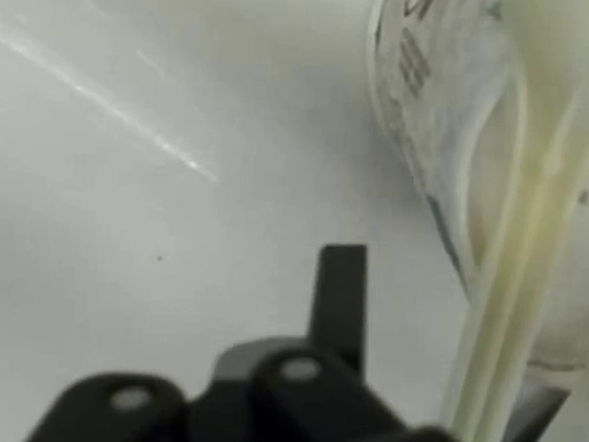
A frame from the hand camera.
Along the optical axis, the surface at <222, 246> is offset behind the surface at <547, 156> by 14.1 centimeters.
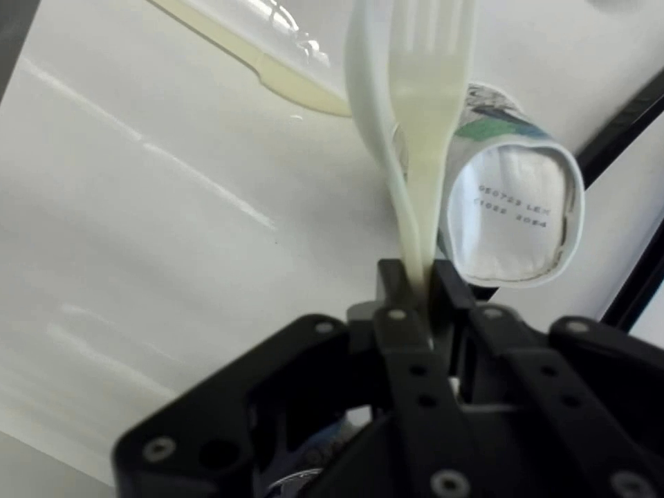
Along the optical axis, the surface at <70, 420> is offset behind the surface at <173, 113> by 9.4 centimeters.
